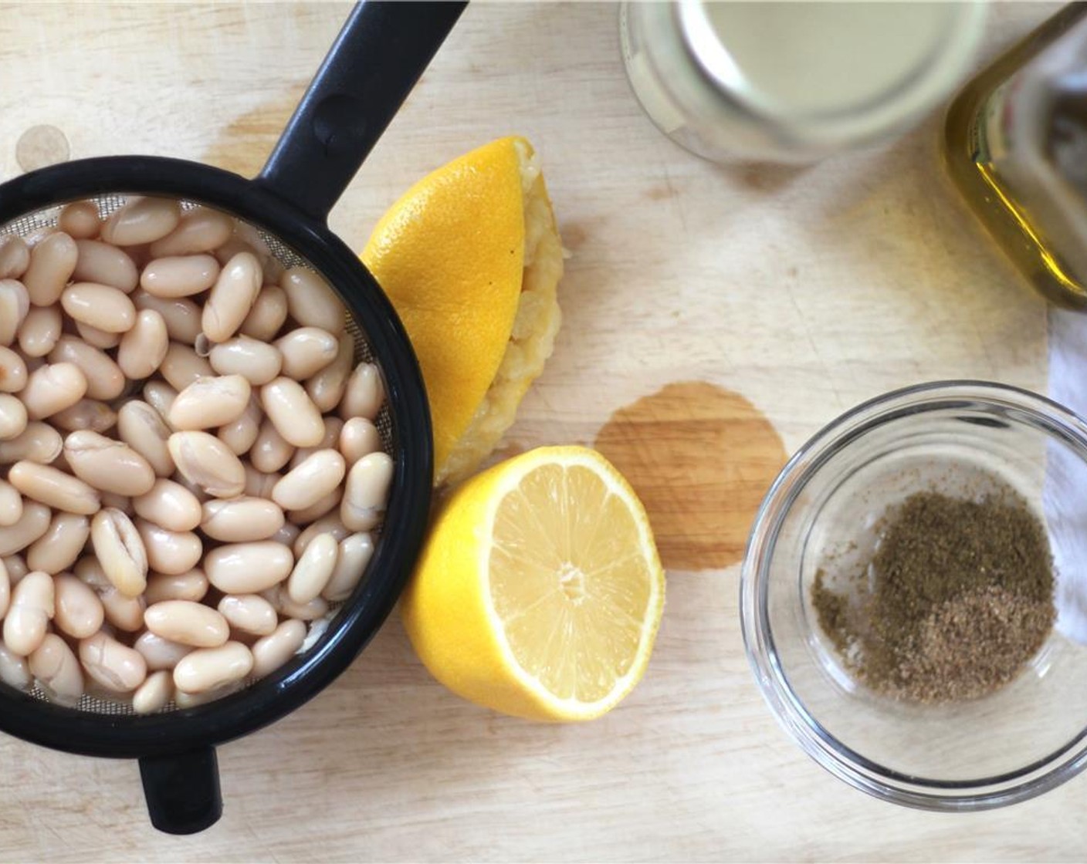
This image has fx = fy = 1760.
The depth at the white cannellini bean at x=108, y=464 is 13.3 inches.
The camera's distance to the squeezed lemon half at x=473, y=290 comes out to 13.8 inches.
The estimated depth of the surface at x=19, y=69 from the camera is 14.7 inches.
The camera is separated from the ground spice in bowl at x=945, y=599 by 14.6 inches.
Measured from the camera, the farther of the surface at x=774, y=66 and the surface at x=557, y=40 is the surface at x=557, y=40.
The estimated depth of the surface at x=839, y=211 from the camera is 15.1 inches.
